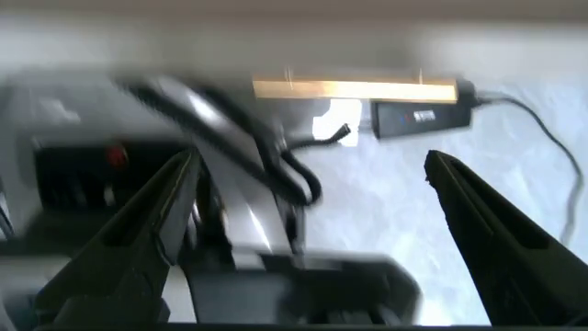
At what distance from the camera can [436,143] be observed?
2.233 ft

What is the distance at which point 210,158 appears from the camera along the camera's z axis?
0.460 meters

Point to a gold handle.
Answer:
[354, 89]

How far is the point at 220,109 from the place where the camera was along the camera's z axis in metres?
0.436

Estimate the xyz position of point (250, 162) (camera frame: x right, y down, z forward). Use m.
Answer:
(-0.065, -0.002, 0.456)

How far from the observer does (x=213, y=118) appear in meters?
0.434

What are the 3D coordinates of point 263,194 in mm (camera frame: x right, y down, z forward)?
(-50, 52, 501)

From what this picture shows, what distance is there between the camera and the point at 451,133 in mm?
669

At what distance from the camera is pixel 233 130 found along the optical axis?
0.443m

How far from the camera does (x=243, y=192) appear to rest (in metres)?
0.492

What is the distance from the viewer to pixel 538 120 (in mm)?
673
